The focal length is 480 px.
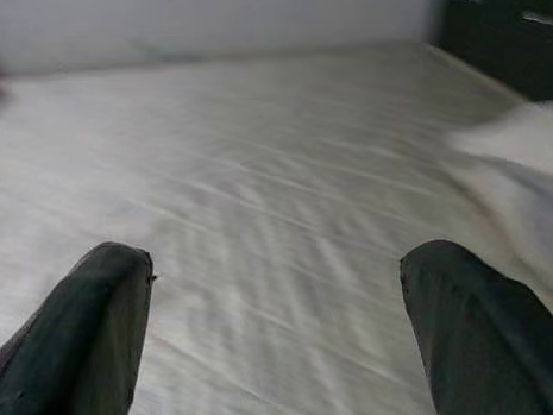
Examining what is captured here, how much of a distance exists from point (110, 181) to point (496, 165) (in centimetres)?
61.4

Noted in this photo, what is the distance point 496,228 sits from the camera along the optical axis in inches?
29.17

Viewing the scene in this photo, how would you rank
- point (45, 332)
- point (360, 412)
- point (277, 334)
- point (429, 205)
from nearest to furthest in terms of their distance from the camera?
point (45, 332) < point (360, 412) < point (277, 334) < point (429, 205)

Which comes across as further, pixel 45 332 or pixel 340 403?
pixel 340 403

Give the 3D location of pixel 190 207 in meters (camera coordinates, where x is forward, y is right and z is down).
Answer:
(0.776, -0.138, 0.001)

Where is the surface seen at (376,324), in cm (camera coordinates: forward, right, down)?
(57.7, 11.6, 13.8)

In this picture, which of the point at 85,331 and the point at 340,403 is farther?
the point at 340,403

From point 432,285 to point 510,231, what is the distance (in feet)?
2.16

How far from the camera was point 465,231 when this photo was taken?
735 millimetres

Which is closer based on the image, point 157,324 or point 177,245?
point 157,324

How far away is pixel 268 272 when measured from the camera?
0.65 metres

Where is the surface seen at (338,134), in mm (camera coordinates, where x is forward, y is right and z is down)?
(991, 121, -143)

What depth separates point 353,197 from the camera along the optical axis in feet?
2.64

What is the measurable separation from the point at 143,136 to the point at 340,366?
2.158ft

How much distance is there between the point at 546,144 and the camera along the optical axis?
67.3 centimetres

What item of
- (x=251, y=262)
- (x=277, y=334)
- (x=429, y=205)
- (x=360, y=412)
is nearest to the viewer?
(x=360, y=412)

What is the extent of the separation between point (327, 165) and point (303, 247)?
0.798 feet

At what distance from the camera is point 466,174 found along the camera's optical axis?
0.77m

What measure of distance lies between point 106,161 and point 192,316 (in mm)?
447

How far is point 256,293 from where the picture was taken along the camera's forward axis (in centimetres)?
61.6

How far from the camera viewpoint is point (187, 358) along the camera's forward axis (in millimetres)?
529

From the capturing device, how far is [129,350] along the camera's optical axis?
0.277 feet

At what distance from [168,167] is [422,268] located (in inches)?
32.41
